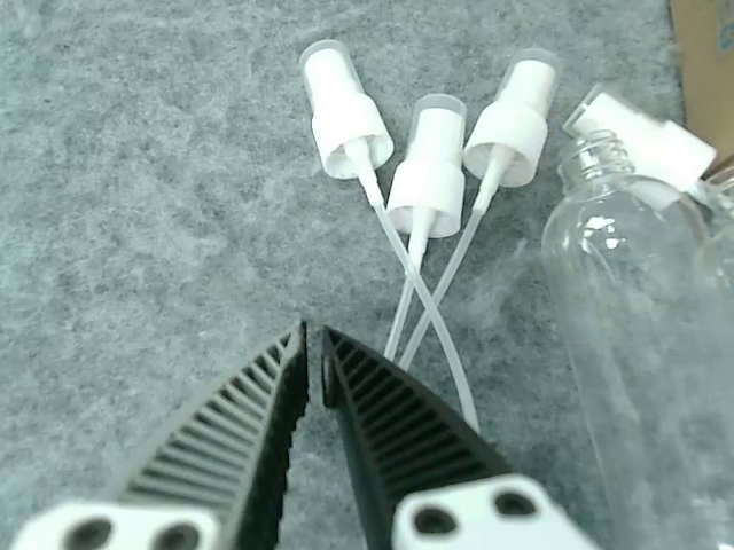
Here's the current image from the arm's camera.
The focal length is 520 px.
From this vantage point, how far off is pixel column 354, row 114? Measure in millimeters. 155
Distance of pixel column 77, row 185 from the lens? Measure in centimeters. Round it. 16
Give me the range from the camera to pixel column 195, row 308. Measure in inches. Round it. 6
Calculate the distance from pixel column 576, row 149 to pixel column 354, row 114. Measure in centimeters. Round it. 7
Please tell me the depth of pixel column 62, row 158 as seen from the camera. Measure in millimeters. 166
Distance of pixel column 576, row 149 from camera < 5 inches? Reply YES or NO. NO
